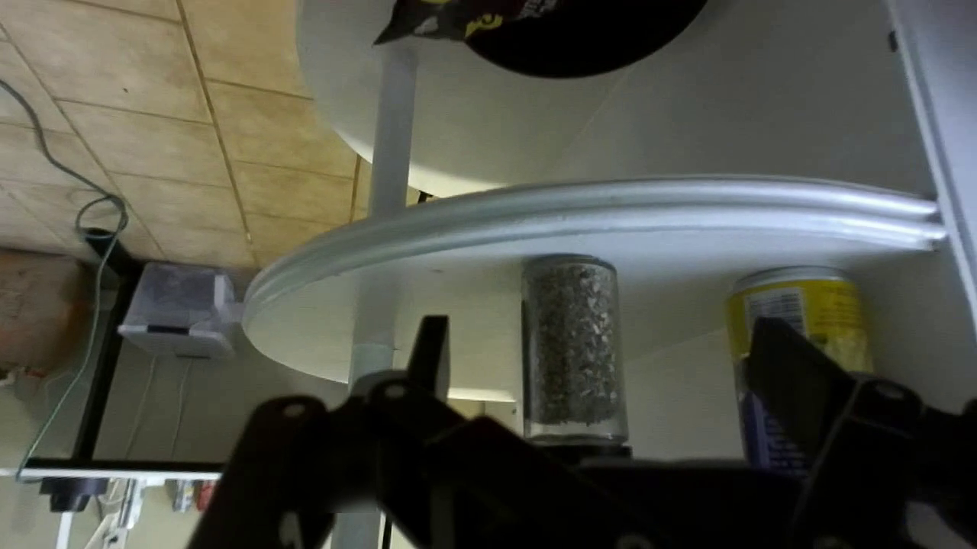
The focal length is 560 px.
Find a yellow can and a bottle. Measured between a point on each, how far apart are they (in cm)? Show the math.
Yellow can: pixel (835, 312), depth ≈ 24.2 cm
Bottle: pixel (574, 351), depth ≈ 22.8 cm
Gap across the image ≈ 11.6 cm
Depth gap = 24.2 − 22.8 = 1.4 cm
Total distance = √(gap across the image² + depth gap²) = √(11.6² + 1.4²) = 11.7 cm
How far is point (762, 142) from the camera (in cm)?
32.6
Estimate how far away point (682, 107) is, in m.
0.41
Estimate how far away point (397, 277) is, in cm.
27.0
